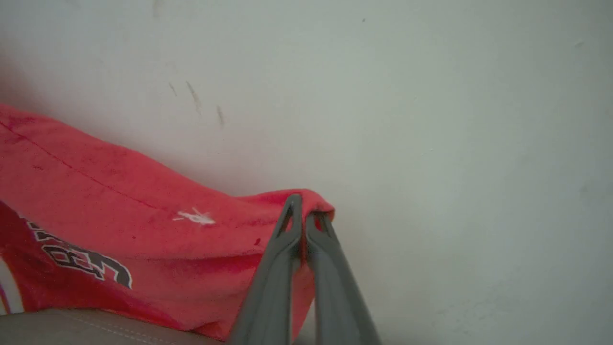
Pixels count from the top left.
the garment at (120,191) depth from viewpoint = 16.1 cm
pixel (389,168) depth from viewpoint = 16.2 cm
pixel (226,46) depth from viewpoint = 13.4 cm
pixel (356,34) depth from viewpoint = 12.1 cm
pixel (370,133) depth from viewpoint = 15.0 cm
